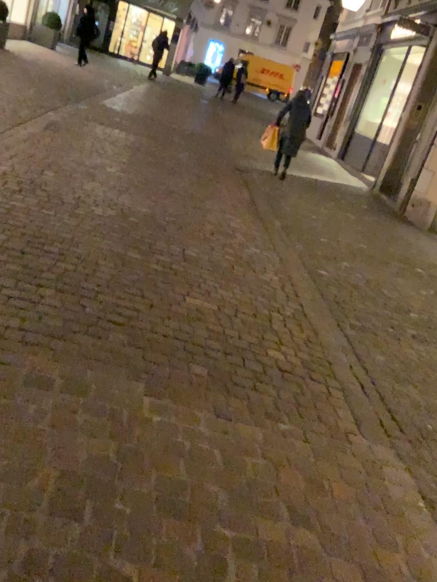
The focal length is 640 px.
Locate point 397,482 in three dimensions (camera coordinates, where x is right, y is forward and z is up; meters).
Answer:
(0.75, 2.62, -0.80)

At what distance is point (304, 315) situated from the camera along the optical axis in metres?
4.32

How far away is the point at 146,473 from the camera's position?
211 cm

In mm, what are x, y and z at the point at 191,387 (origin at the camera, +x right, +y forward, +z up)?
(-120, 2805, -424)

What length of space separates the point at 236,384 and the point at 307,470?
2.11 feet

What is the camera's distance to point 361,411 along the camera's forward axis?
10.5ft

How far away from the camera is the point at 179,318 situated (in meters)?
3.51

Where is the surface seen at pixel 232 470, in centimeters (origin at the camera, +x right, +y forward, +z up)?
(5, 230, -65)

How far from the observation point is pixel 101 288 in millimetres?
3516

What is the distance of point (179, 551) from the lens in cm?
183

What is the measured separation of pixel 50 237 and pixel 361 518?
8.57 ft

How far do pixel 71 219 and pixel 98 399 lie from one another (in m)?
2.32

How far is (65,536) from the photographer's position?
1.74 metres

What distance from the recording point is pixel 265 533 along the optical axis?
2.02 meters

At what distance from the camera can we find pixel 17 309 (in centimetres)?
295
